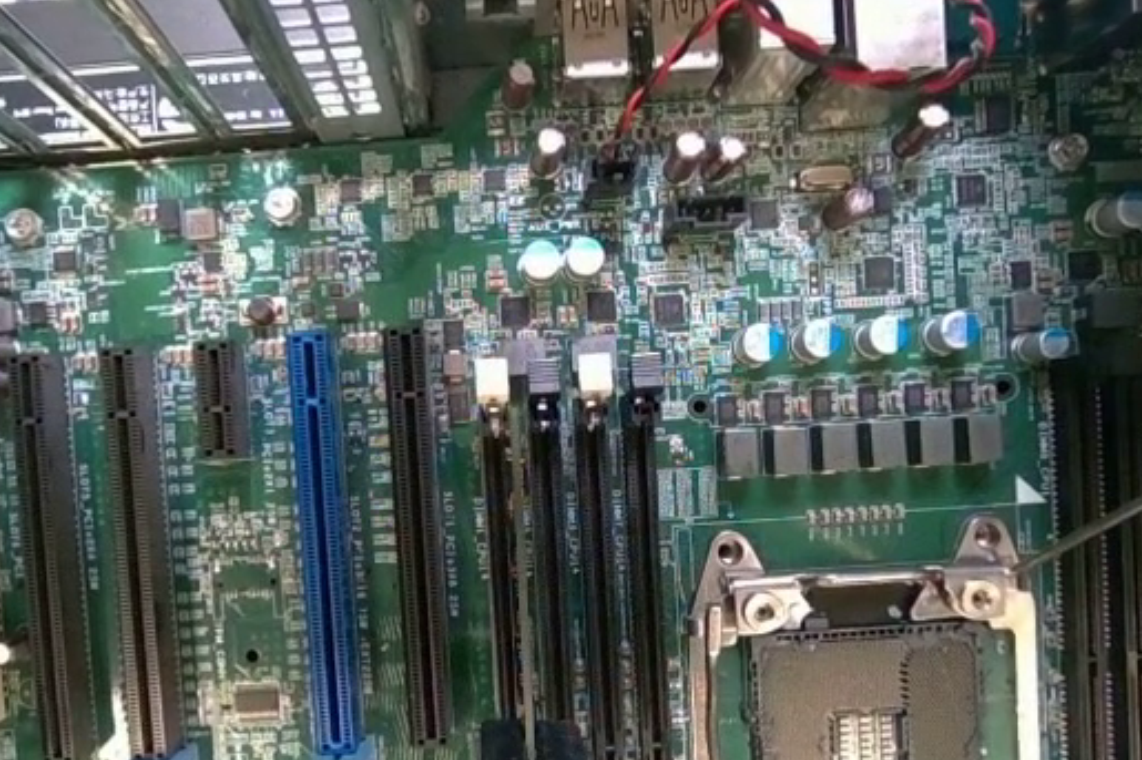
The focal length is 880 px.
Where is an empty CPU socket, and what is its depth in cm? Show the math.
Location: (863, 736)
Opposite edges: (730, 710), (1020, 692)
Span in the image = √((1020 − 730)² + (710 − 692)²) = 291 px
Real span ≈ 6.5 cm
Distance = focal length × real span ÷ span in the image = 880 × 6.5 ÷ 291 = 19.7 cm
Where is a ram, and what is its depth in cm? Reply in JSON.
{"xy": [502, 559], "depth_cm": 19.4}
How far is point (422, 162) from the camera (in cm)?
19.3
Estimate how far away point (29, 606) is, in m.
0.19
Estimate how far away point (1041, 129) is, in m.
0.19
